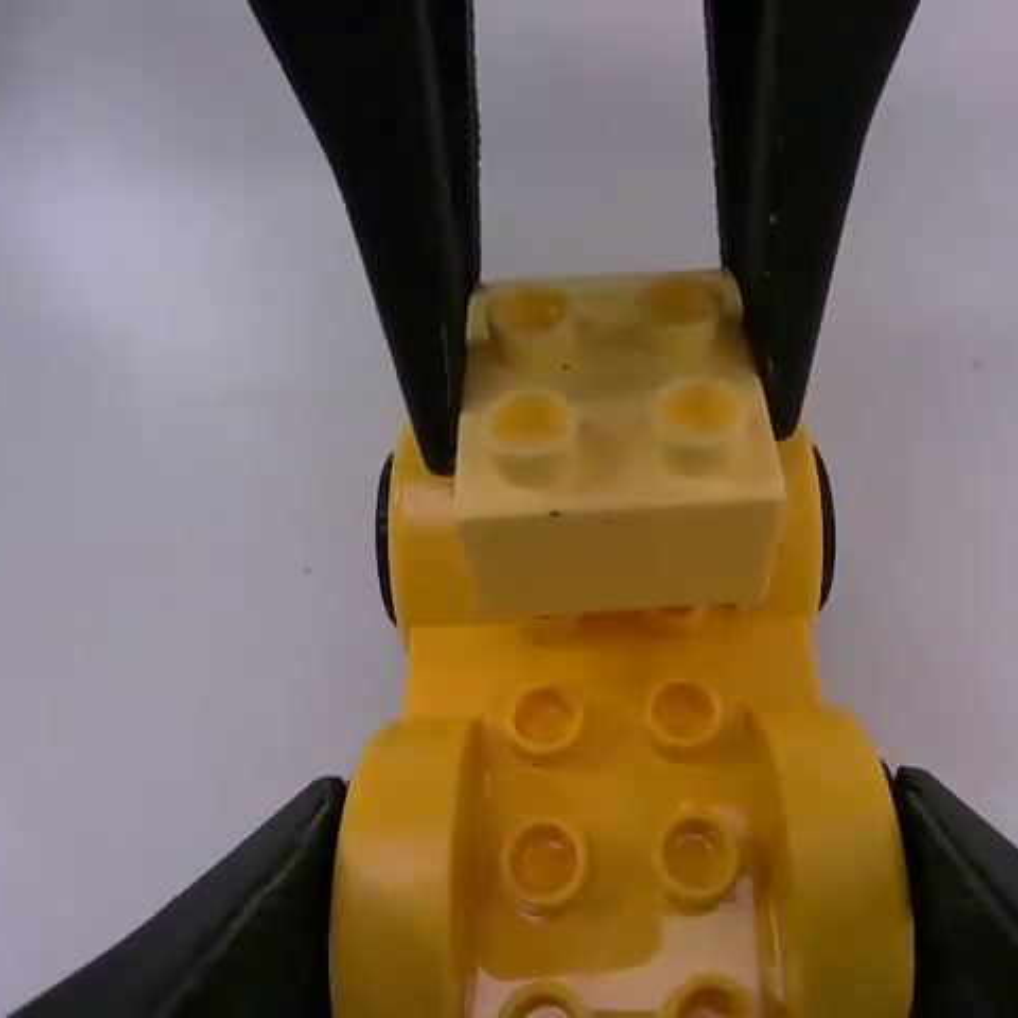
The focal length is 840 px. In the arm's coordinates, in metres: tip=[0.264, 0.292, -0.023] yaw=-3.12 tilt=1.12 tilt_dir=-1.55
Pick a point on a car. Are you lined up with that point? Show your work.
Car: pixel (618, 790)
Going straight down, the gripper lands at: (625, 823)
Gap right in the image ≈ -0.001 m
Gap up in the image ≈ 0.003 m
Image right, in the arm's axes = (cos(yaw), sin(yaw)) = (cos(-3.12), sin(-3.12)) = (-1.000, -0.022)
Image up, in the arm's axes = (-sin(yaw), cos(yaw)) = (0.022, -1.000)
Move = gap right * image right + gap up * image up = -0.001 * (-1.000, -0.022) + 0.003 * (0.022, -1.000) = (0.001, -0.003) m
Target = tip + move = (0.264, 0.292) + (0.001, -0.003) = (0.265, 0.289) m
Length of the move = sqrt(0.001^2 + (-0.003)^2) = 0.003 m
Lined up (within 0.02 m)? 0.003 < 0.02, so yes
